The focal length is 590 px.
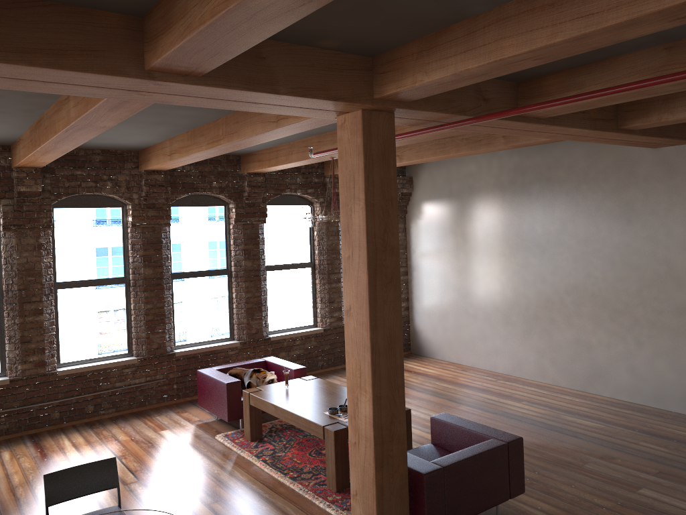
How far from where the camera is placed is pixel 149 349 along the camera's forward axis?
784cm

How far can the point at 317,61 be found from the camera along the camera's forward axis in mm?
3574

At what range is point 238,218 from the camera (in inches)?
339

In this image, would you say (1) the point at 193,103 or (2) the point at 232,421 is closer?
(1) the point at 193,103

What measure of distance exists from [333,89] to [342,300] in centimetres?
641

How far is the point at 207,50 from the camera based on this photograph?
8.75ft

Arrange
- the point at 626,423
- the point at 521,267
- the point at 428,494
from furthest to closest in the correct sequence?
the point at 521,267
the point at 626,423
the point at 428,494

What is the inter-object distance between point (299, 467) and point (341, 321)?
13.5ft

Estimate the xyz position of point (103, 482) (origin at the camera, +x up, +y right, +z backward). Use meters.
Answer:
(-1.48, -1.41, -3.49)

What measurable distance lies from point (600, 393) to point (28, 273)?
725 cm

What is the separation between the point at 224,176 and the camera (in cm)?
848

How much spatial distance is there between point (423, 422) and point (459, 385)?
1652mm

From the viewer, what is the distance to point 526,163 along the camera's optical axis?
845 cm

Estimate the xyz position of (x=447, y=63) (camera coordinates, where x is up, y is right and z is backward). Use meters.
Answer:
(0.92, 0.58, -3.29)

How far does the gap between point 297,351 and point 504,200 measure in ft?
12.7

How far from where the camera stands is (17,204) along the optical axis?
6877 mm

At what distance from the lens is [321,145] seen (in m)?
6.93

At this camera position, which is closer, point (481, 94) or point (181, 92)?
point (181, 92)

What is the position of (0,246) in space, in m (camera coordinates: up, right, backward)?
(-0.19, -4.04, -6.99)

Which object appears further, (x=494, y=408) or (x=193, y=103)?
(x=494, y=408)

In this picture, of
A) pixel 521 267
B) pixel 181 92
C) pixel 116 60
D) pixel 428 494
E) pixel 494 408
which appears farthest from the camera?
pixel 521 267

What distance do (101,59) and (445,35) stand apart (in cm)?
180

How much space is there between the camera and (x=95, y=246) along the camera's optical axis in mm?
7655
